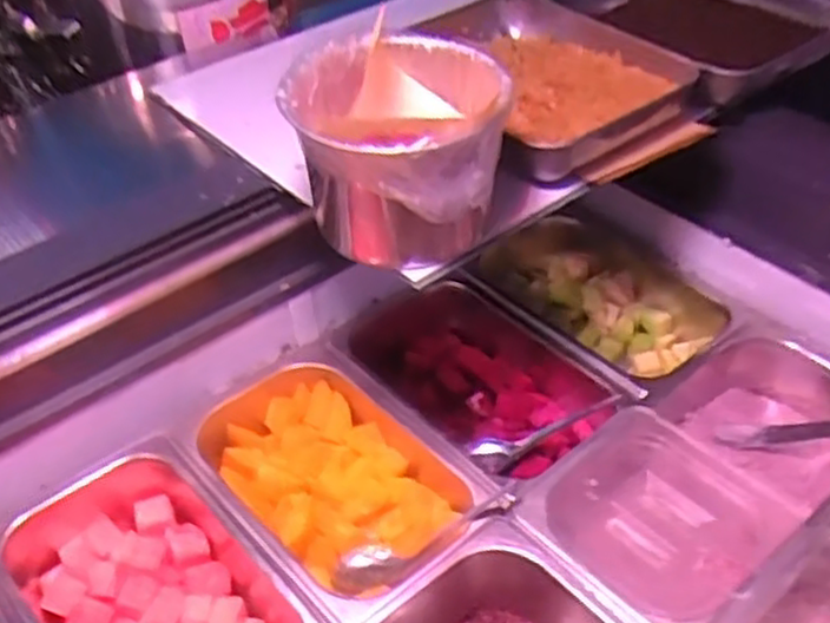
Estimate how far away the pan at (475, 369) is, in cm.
81.3
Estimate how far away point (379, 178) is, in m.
0.566
